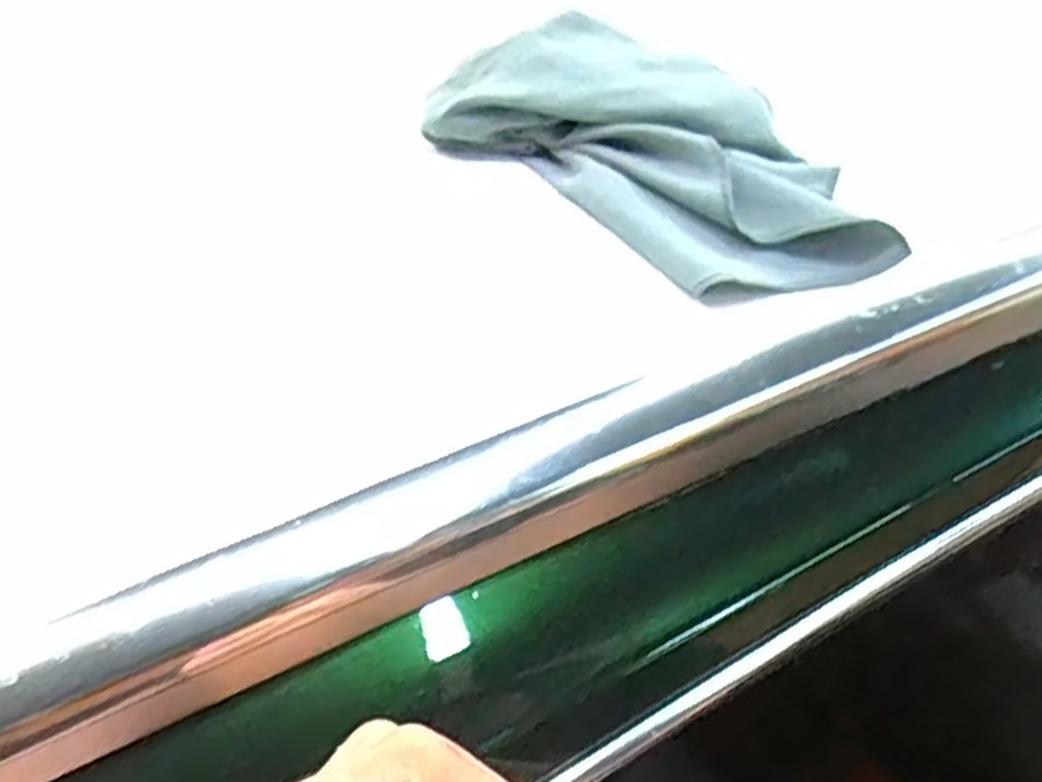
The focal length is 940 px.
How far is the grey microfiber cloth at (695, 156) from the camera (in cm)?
48.2
